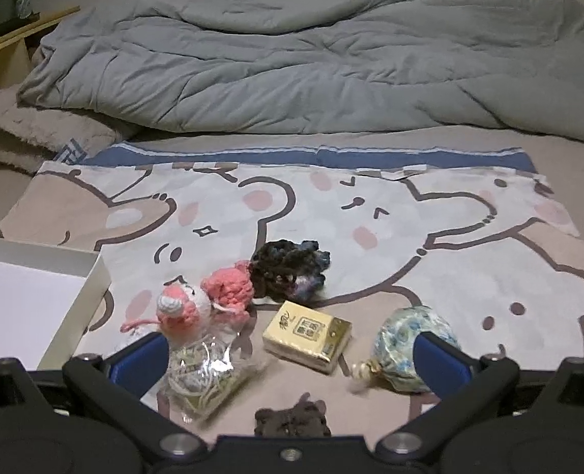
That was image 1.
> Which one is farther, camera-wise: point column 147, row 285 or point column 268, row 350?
point column 147, row 285
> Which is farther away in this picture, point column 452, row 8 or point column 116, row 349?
point column 452, row 8
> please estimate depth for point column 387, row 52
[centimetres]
78.3 centimeters
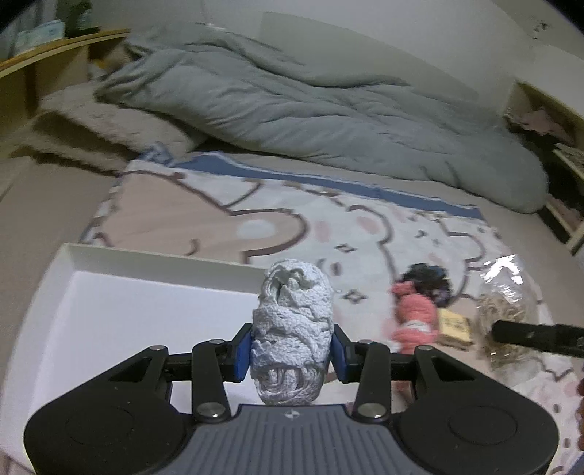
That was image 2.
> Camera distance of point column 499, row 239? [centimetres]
61.4 centimeters
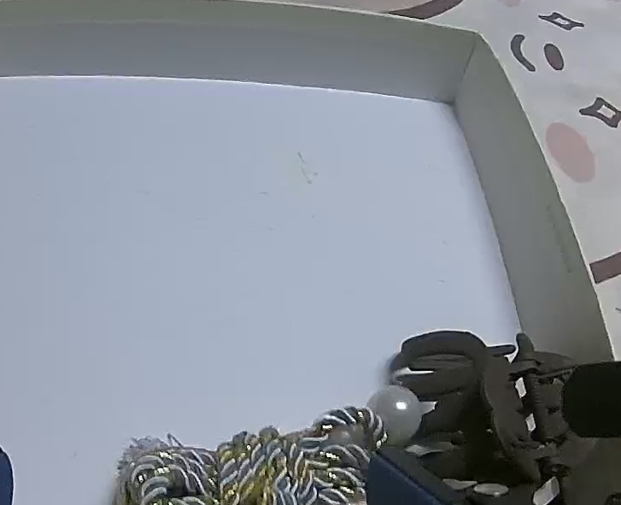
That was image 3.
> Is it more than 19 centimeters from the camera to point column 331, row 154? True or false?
true
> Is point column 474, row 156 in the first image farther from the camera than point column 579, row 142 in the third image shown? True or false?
true
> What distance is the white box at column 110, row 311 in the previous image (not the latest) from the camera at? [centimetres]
27.8 centimeters
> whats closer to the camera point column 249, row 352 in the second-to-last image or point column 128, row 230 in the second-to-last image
point column 249, row 352 in the second-to-last image
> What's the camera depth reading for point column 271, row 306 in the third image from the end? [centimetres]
41.5 centimeters
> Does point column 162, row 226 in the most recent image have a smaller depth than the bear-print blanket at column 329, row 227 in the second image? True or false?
true
